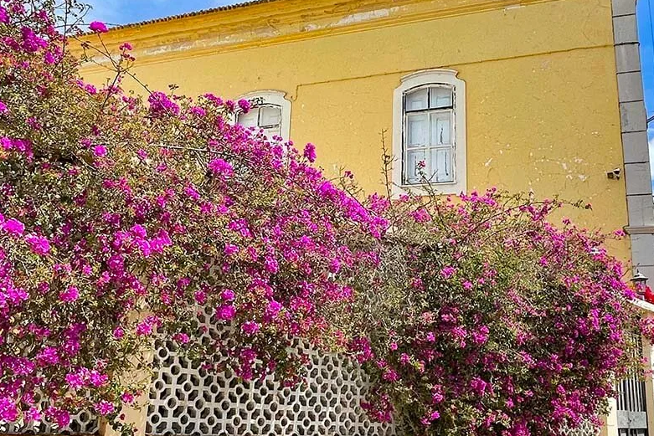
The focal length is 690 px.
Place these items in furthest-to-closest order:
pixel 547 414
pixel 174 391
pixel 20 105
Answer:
pixel 547 414 > pixel 174 391 > pixel 20 105

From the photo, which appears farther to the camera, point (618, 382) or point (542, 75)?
point (542, 75)

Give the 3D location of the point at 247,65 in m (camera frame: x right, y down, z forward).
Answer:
(-1.42, -2.72, 12.20)

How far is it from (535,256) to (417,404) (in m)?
2.18

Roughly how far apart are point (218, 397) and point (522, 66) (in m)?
8.13

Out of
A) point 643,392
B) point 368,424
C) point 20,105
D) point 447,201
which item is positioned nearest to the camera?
point 20,105

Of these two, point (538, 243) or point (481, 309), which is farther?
point (538, 243)

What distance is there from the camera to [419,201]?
679 cm

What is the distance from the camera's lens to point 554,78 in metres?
10.5

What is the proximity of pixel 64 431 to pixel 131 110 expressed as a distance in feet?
5.69

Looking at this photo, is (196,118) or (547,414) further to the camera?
(547,414)

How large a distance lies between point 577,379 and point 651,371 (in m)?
3.24

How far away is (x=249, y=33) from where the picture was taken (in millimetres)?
12253

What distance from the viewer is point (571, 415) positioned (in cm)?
648

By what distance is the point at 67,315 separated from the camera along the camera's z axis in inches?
113

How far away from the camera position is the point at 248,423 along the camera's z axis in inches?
173

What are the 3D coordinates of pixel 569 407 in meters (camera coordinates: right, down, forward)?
(2.23, 1.76, 6.53)

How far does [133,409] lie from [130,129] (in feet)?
5.03

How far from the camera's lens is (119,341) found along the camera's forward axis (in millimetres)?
3048

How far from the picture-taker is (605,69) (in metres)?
10.4

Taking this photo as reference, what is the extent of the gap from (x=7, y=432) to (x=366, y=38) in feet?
31.5

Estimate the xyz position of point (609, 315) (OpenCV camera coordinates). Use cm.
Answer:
(281, 97, 706)

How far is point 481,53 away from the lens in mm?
10940
